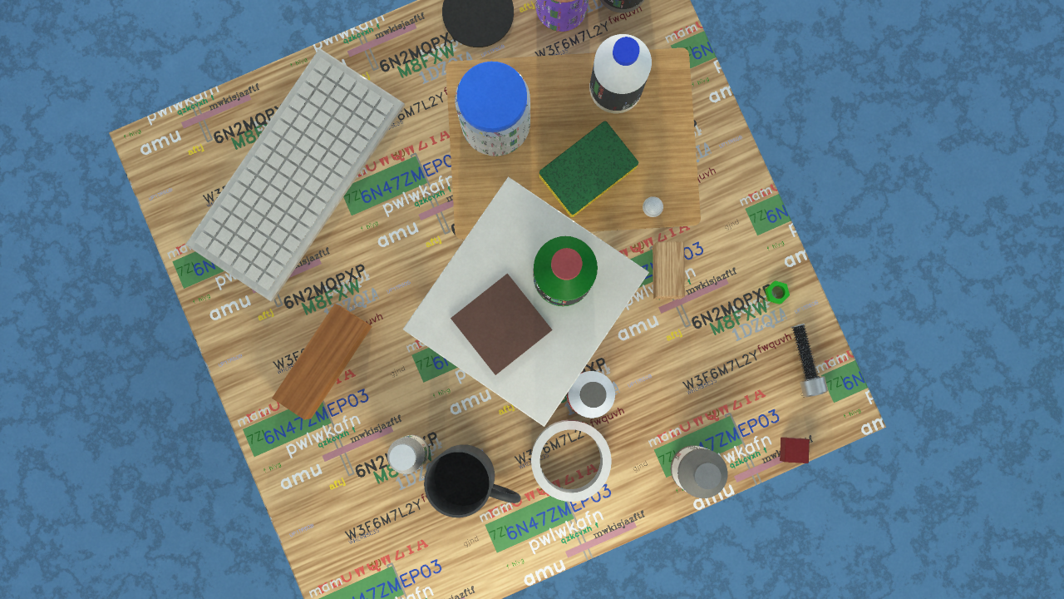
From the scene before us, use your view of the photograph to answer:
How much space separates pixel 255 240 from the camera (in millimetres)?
1449

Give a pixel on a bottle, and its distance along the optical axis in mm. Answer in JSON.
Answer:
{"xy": [591, 394], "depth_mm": 1329}

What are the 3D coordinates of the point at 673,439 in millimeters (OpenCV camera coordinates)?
(177, 175, 1447)

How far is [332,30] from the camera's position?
2.099 m

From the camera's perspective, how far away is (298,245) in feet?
4.751

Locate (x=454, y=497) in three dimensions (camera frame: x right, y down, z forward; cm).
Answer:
(-9.7, 24.5, 143.8)

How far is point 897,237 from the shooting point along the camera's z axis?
6.794 ft

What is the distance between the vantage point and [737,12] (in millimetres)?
2101

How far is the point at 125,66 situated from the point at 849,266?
1353mm

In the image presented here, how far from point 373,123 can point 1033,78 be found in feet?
4.223

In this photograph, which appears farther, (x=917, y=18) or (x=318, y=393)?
(x=917, y=18)

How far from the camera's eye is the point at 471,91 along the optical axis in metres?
1.336

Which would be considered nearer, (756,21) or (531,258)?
(531,258)

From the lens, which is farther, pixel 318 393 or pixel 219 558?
pixel 219 558

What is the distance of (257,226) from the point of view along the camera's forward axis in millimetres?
1452

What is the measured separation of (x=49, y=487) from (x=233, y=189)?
89.0cm

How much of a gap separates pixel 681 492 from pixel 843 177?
0.869 m

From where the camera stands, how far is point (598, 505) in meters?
1.441
